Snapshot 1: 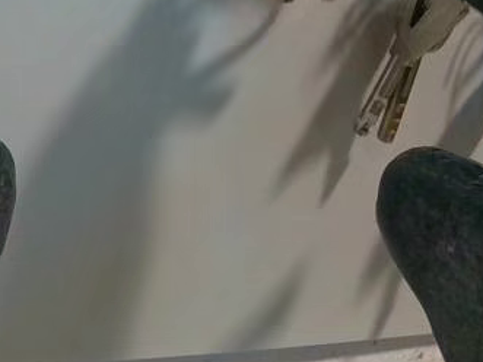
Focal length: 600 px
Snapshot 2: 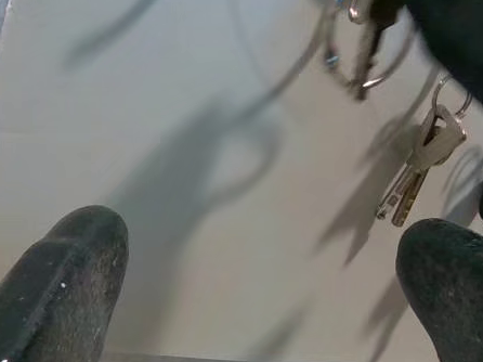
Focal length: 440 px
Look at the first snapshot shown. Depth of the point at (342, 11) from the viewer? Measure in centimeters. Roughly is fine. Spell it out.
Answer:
nineteen centimetres
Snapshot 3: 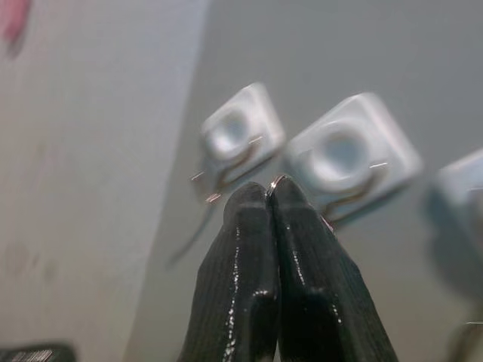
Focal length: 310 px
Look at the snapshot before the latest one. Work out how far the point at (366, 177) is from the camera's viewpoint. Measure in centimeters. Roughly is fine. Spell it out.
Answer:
twenty-one centimetres
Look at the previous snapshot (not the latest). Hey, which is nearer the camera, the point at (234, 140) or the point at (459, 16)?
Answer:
the point at (459, 16)
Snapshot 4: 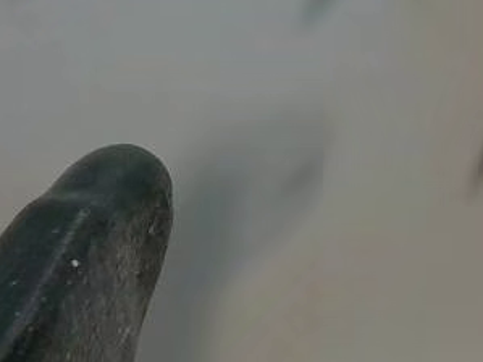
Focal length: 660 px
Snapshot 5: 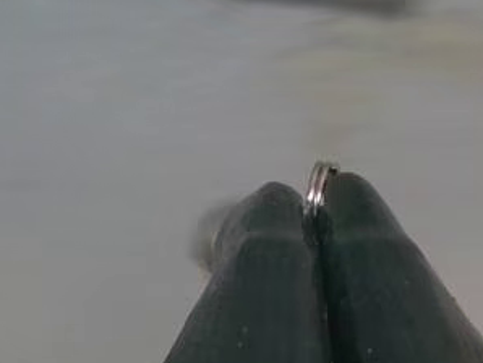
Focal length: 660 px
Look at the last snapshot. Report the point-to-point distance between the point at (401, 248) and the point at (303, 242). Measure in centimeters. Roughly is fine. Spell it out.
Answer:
one centimetre
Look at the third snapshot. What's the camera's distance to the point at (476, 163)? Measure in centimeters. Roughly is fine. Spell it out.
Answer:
ten centimetres
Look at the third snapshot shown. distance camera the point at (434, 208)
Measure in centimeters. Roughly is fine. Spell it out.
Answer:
eleven centimetres
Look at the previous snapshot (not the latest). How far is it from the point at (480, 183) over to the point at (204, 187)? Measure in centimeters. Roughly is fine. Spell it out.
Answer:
nine centimetres
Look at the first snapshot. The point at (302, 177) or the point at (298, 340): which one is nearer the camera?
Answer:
the point at (302, 177)
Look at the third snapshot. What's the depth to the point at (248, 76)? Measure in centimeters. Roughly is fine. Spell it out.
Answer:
seventeen centimetres
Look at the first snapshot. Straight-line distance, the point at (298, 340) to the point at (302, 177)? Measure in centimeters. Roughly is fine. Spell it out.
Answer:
seven centimetres
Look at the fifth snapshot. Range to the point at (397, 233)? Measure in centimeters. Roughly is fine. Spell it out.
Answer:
eight centimetres
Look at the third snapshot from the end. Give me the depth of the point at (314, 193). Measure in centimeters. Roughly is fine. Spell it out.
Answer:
thirteen centimetres
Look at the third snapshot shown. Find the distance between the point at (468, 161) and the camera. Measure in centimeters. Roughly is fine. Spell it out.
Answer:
ten centimetres
